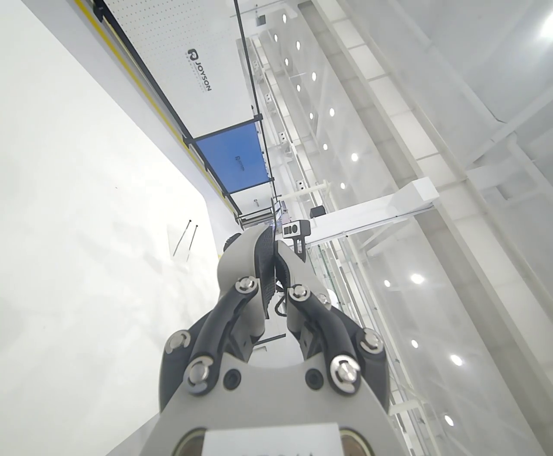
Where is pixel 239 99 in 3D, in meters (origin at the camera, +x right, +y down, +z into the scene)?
(-0.349, -1.523, 2.125)

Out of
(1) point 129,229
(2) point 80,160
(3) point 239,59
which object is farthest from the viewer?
(3) point 239,59

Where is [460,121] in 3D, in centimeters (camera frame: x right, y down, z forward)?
(207.4, -130.3, 208.4)

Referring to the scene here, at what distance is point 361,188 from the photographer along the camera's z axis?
13.344 ft

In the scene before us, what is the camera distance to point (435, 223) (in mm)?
2685

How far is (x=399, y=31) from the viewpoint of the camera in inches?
97.86

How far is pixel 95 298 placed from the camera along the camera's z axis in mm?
256

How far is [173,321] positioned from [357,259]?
4.897m

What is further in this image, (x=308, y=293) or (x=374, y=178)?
(x=374, y=178)

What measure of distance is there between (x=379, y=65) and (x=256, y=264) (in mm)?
4389

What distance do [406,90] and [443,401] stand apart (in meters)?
4.842

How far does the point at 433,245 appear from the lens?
2.759 m

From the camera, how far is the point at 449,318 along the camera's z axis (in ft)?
8.865

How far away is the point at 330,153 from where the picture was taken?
4.853m

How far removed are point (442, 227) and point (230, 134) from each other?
305.1 centimetres

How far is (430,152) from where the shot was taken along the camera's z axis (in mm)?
2496

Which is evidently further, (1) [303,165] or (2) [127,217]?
(1) [303,165]

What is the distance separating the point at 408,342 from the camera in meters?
3.664

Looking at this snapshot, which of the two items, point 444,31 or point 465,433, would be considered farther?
point 465,433

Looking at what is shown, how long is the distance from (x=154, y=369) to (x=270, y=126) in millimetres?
5528

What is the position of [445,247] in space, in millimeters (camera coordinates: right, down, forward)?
(2325, 104, 2592)

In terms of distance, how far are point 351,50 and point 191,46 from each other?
117.33 inches

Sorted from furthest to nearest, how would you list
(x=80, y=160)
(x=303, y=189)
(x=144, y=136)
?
(x=303, y=189)
(x=144, y=136)
(x=80, y=160)
